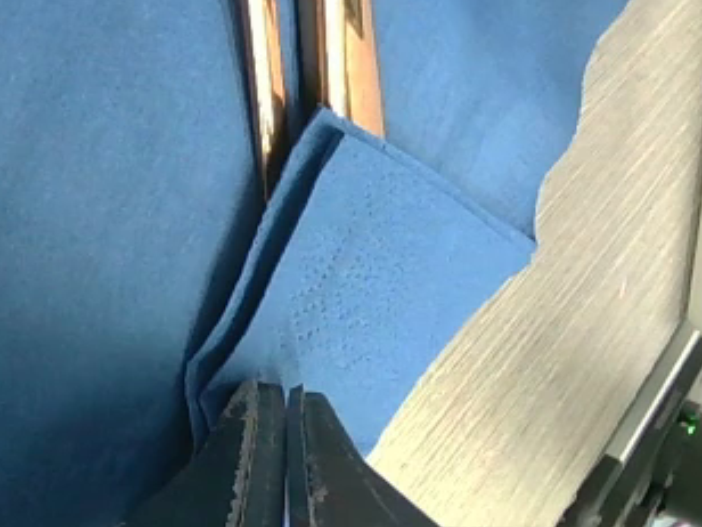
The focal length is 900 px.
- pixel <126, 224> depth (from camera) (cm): 12
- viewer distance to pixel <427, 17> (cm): 16
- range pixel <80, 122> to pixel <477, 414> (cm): 18
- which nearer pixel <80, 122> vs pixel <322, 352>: pixel <80, 122>
